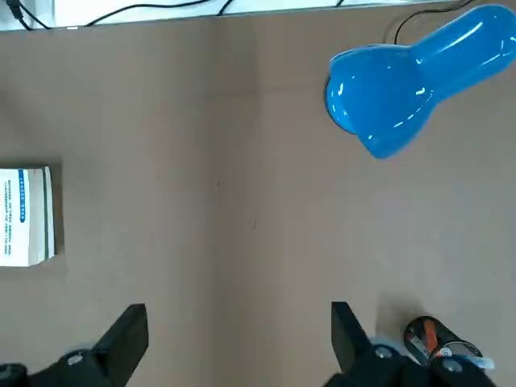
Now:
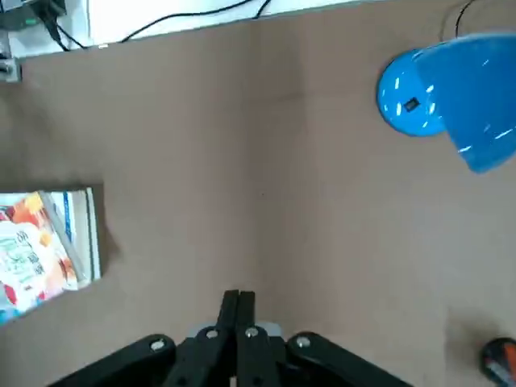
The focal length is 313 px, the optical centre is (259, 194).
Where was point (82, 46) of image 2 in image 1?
[46, 26]
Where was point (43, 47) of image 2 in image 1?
[5, 24]
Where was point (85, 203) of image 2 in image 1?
[42, 181]
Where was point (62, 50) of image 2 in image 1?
[24, 28]
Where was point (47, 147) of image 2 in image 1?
[4, 124]
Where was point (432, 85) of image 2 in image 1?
[342, 86]
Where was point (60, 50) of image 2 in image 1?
[22, 28]
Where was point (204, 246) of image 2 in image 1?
[159, 228]
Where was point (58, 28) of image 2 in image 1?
[21, 7]
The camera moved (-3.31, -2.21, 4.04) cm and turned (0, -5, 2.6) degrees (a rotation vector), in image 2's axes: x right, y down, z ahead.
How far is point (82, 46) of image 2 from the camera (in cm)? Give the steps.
Same point in image 1: (46, 26)
Lens distortion: small
Without the rotation = (46, 26) rotated by (0, 5, -2.6) degrees = (77, 44)
Disparity in x = 77 - 82 = -5 px, too small to triangulate
Estimated depth ≈ 55.7 cm
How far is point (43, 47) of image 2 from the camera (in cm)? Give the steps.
Same point in image 1: (5, 24)
Lens distortion: small
Without the rotation = (5, 24) rotated by (0, 5, -2.6) degrees = (41, 45)
Disparity in x = 41 - 43 = -2 px, too small to triangulate
Estimated depth ≈ 56.4 cm
